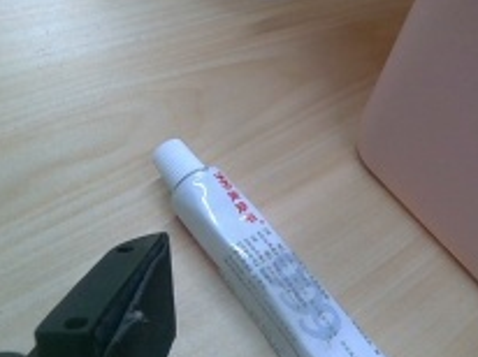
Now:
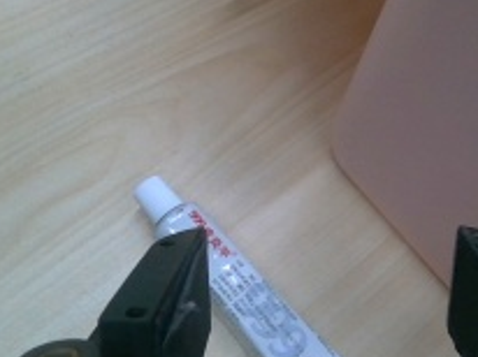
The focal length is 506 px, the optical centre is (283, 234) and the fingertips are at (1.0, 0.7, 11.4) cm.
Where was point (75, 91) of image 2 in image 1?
[96, 71]
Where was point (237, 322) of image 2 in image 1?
[263, 290]
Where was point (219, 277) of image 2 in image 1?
[244, 241]
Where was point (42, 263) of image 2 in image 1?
[40, 221]
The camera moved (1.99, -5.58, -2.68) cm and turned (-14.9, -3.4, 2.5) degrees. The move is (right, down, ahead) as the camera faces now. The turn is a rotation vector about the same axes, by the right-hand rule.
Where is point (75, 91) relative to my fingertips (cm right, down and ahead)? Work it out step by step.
In image 1: (96, 71)
Lens distortion: small
Corrected for the turn = (96, 71) rotated by (14.9, 3.4, -2.5) degrees = (98, -77)
Disparity in y = -77 - 91 = -168 px
Pixels from centre = -77 - 234 = -311 px
Depth = (focal length * move down - pixels from centre * move ahead) / disparity = (506 * (-5.58) - (-311) * (-2.68)) / (-168) = (-2823.48 - 833.48) / (-168) = -3656.96 / (-168) = 21.8 cm
Right of the camera = (x - centre x) * depth / focal length = (75 - 283) * 21.8 / 506 = -9.0 cm
Down from the camera = (y - centre y) * depth / focal length = (91 - 234) * 21.8 / 506 = -6.2 cm
Offset = (right, down, depth) - fingertips = (-9.0, -6.2, 21.8) - (1.0, 0.7, 11.4) = (-10.0, -6.9, 10.4) cm
Is that point where the fingertips would close? no
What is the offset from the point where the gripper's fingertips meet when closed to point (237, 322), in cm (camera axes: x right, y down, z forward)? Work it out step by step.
In image 1: (263, 290)
Lens distortion: small
Corrected for the turn = (263, 290) rotated by (14.9, 3.4, -2.5) degrees = (293, 158)
Disparity in y = 158 - 322 = -164 px
Pixels from centre = 158 - 234 = -76 px
Depth = (focal length * move down - pixels from centre * move ahead) / disparity = (506 * (-5.58) - (-76) * (-2.68)) / (-164) = (-2823.48 - 203.68) / (-164) = -3027.16 / (-164) = 18.5 cm
Right of the camera = (x - centre x) * depth / focal length = (237 - 283) * 18.5 / 506 = -1.7 cm
Down from the camera = (y - centre y) * depth / focal length = (322 - 234) * 18.5 / 506 = 3.2 cm
Offset = (right, down, depth) - fingertips = (-1.7, 3.2, 18.5) - (1.0, 0.7, 11.4) = (-2.7, 2.5, 7.1) cm
Is that point where the fingertips would close? no
